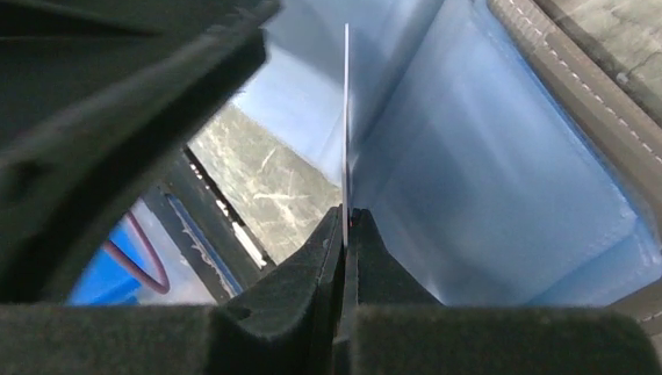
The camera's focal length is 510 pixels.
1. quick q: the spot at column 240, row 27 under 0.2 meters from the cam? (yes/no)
Yes
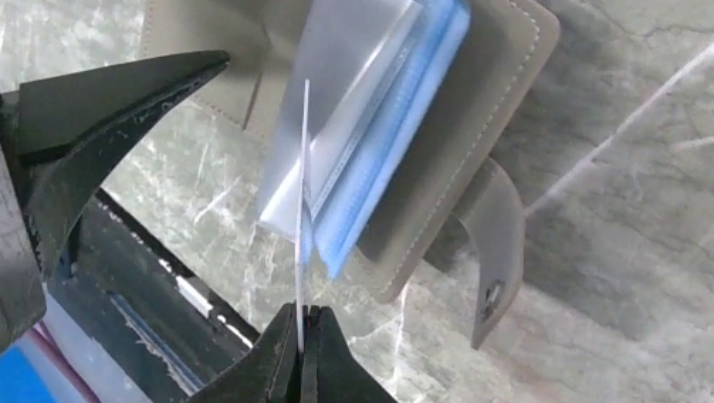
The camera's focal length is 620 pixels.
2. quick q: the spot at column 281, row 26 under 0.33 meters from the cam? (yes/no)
Yes
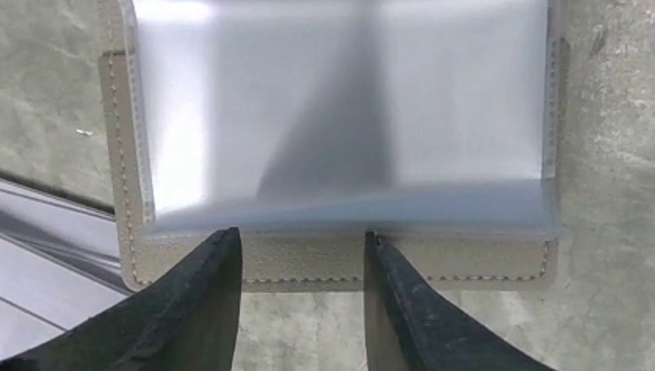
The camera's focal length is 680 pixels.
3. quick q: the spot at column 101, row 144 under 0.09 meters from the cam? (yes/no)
No
